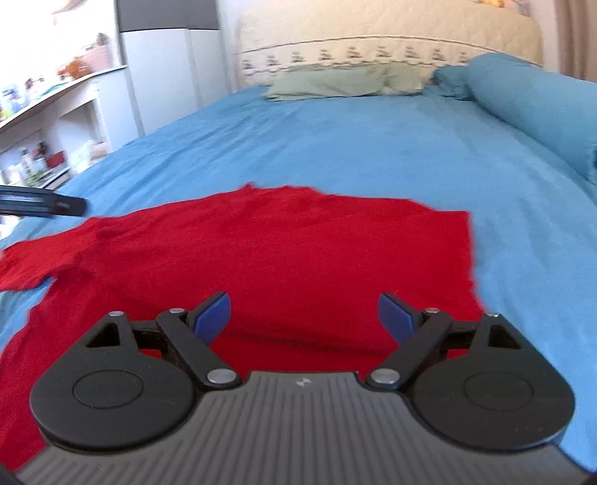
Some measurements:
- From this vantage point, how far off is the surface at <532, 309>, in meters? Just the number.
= 0.174
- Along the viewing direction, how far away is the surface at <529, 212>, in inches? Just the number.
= 11.8
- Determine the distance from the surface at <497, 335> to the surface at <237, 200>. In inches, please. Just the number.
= 13.1
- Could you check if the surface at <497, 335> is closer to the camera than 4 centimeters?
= No
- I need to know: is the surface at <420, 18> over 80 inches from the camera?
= No
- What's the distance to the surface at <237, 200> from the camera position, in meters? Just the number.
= 0.355
